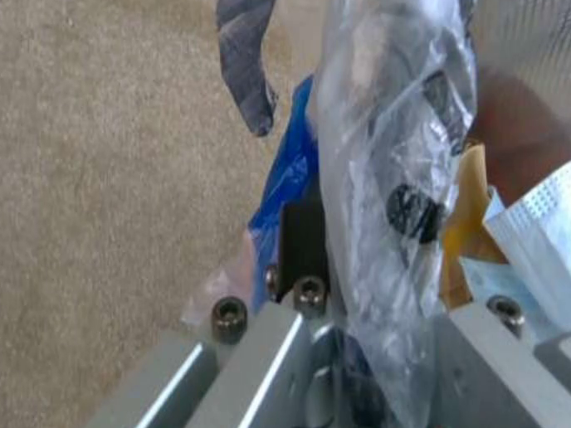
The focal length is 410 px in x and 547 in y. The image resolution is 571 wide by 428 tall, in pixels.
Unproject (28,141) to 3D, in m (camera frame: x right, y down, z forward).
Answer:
(-0.255, -0.054, 0.407)

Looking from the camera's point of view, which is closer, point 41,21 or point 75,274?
point 75,274

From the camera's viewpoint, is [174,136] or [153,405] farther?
[174,136]

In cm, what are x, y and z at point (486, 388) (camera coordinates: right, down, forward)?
(3.7, 2.4, 7.5)

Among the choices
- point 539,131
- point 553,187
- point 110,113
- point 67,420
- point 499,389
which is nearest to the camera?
point 499,389

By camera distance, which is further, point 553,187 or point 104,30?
point 104,30

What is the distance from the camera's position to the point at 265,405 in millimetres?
73

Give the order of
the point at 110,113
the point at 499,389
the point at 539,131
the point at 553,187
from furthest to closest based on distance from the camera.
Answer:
1. the point at 110,113
2. the point at 539,131
3. the point at 553,187
4. the point at 499,389

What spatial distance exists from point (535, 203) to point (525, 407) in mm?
111

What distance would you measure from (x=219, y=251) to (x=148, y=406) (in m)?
0.378

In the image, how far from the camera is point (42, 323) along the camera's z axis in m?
0.366

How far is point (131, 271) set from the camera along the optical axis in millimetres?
407

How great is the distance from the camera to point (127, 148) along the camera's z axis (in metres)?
0.443

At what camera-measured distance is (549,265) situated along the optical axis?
149mm

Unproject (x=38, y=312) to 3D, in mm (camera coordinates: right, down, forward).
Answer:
(-219, 65, 367)

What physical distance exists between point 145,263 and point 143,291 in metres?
0.022

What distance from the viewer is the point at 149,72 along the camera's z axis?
0.482 meters

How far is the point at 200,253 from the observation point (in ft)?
1.440

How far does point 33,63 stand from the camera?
1.419ft

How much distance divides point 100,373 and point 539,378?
37.7 centimetres

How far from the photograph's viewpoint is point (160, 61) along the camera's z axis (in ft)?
1.614

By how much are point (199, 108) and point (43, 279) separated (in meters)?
0.218

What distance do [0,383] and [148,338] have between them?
11.7 cm
